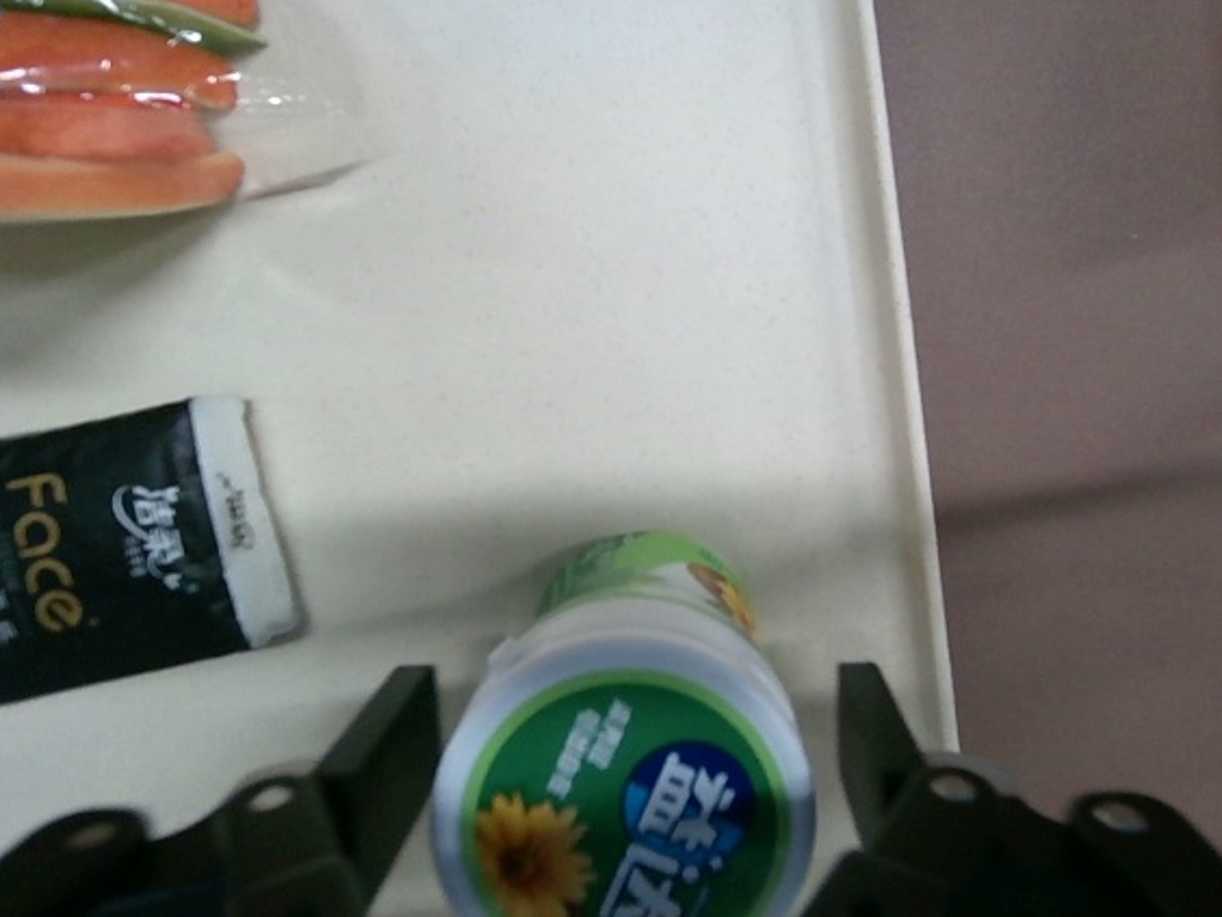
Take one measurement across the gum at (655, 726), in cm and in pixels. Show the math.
Actual size: about 4.7 cm
Endpoints: (460, 726), (796, 726)
Apparent size = 796 - 460 = 336 px
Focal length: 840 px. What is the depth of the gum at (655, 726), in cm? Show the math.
Depth = focal length * actual size / apparent size = 840 * 4.7 / 336 = 11.8 cm
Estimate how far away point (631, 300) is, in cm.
19.4
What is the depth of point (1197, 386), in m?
0.200
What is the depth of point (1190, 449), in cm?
20.0
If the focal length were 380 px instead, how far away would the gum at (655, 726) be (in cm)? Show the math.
Depth = focal length * actual size / apparent size = 380 * 4.7 / 336 = 5.3 cm
